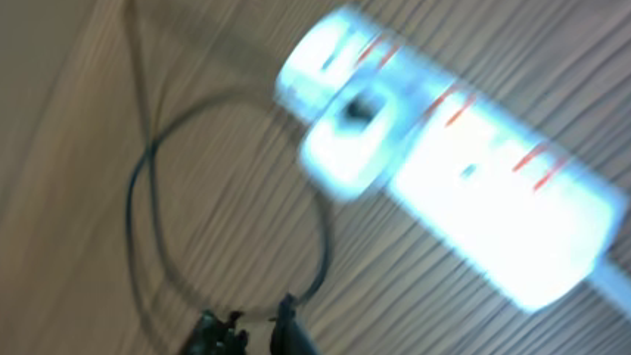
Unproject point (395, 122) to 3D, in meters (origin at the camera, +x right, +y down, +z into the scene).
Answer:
(0.040, -0.028, 0.252)

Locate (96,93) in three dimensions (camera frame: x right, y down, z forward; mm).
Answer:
(-221, -85, 459)

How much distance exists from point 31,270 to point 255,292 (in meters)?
0.318

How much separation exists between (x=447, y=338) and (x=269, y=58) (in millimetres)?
226

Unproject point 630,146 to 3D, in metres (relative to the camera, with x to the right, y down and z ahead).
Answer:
(0.154, -0.016, 0.254)

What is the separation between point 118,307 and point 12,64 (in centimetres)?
26.6

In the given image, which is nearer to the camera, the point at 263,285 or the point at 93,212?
the point at 263,285

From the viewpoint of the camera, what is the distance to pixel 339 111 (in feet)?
0.877

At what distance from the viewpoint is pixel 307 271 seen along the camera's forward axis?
1.123 ft

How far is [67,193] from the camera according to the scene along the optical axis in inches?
18.97

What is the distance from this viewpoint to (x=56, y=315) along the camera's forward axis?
491mm

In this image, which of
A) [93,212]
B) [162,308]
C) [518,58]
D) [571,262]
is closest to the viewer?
[571,262]

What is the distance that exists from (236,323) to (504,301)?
194 millimetres

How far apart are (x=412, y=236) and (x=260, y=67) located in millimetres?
167

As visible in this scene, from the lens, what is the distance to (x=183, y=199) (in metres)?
0.400

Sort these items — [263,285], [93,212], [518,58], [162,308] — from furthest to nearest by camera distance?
1. [93,212]
2. [162,308]
3. [263,285]
4. [518,58]

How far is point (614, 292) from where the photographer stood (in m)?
0.257

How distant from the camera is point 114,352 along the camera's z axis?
444 mm

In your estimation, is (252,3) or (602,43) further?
(252,3)

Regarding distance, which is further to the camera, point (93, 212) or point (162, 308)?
point (93, 212)

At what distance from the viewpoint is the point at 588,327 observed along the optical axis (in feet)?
0.863

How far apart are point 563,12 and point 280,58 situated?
17.9cm

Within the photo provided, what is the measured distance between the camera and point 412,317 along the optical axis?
307 millimetres
